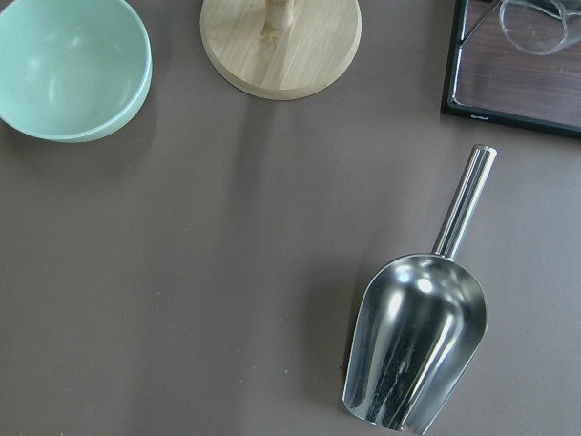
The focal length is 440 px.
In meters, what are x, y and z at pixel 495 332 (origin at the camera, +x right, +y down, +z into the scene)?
(0.177, 0.099, 0.381)

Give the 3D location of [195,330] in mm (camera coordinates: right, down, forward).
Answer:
(-81, 95, 375)

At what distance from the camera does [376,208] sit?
39.4cm

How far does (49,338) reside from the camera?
371 mm

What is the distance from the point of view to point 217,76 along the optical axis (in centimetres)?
40.8

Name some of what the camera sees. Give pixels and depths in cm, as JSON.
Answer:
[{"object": "metal scoop", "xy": [418, 353], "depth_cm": 35.8}]

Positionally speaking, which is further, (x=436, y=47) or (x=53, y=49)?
(x=436, y=47)

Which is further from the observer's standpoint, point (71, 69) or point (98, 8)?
point (71, 69)

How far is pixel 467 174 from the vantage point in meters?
0.35

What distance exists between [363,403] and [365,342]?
0.05 m

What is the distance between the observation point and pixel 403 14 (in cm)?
42.1

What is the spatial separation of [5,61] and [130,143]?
11.6 cm

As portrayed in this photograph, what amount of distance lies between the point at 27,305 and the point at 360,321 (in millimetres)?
280

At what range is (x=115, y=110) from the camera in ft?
1.28

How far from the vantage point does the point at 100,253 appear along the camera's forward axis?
1.254 feet

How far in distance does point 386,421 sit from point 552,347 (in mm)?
159

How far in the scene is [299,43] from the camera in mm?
404
